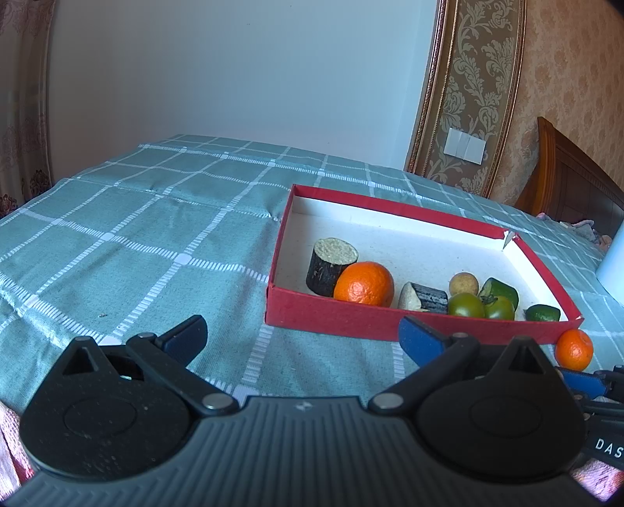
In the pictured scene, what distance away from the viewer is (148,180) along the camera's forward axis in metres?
0.354

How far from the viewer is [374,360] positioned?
0.171 metres

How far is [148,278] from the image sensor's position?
0.198 m

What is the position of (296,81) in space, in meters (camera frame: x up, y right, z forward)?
(0.464, -0.017, 0.720)

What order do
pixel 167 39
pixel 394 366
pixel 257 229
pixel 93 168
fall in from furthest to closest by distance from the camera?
1. pixel 167 39
2. pixel 93 168
3. pixel 257 229
4. pixel 394 366

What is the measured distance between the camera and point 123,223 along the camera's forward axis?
254mm

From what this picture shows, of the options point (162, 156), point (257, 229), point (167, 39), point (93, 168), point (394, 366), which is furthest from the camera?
point (167, 39)

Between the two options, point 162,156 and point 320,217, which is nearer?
point 320,217

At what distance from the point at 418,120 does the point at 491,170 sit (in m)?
0.371

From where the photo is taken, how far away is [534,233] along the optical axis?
0.473 metres

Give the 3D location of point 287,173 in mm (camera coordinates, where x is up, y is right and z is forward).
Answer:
(119, -25, 462)

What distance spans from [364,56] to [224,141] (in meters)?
0.473

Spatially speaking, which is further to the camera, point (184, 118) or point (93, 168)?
point (184, 118)

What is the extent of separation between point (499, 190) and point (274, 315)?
1161 millimetres

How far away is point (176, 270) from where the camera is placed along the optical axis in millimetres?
213

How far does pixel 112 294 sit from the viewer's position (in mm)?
174

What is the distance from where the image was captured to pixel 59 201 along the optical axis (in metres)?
0.272

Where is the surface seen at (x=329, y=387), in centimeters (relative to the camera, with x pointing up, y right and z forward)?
(-7.9, 1.5, 14.8)

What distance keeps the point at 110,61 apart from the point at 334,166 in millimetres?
758

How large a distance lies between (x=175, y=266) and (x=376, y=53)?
79.8 centimetres

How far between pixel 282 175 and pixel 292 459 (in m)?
0.432

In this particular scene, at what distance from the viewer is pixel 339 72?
0.711m
